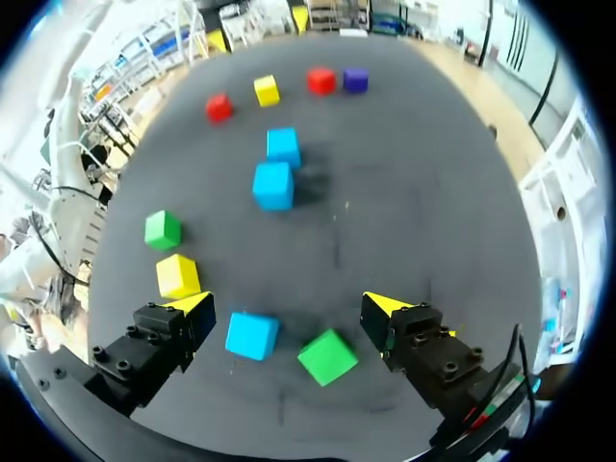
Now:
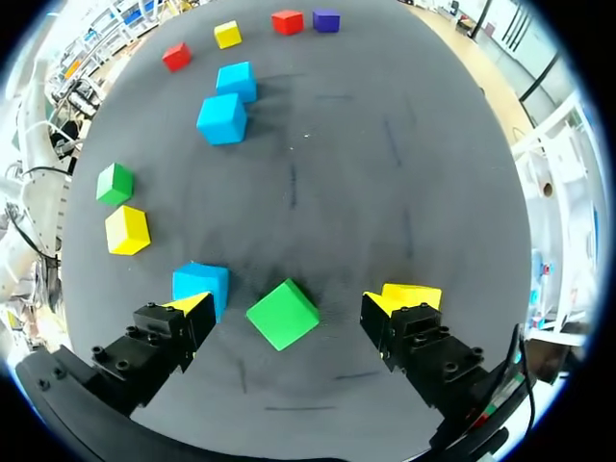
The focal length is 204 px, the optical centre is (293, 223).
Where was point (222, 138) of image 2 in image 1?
[274, 204]
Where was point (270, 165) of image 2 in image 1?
[317, 231]
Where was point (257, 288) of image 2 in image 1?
[302, 335]
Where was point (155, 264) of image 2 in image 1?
hidden
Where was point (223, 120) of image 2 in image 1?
[278, 191]
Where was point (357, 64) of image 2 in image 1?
[386, 129]
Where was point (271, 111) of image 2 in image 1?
[315, 179]
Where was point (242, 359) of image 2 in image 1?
[283, 394]
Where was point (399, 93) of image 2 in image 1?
[423, 156]
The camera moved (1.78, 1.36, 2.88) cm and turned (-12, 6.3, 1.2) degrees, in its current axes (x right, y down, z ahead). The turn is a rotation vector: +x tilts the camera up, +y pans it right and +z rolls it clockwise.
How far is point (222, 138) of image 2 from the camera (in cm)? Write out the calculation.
Match in image 1: (274, 204)
Lens distortion: too large to triangulate
Depth ≈ 14.5 cm
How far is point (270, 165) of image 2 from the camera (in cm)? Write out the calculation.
Match in image 1: (317, 231)
Lens distortion: small
Corrected for the turn = (317, 231) rotated by (12, -6.3, -1.2) degrees = (294, 188)
Shift in x = 294 - 270 = 24 px
Pixels from centre = 294 - 293 = 1 px
Depth = (focal length * move right - pixels from centre * move ahead) / shift = (204 * 1.78 - 1 * 2.88) / 24 = (363.12 - 2.88) / 24 = 360.24 / 24 = 15.0 cm
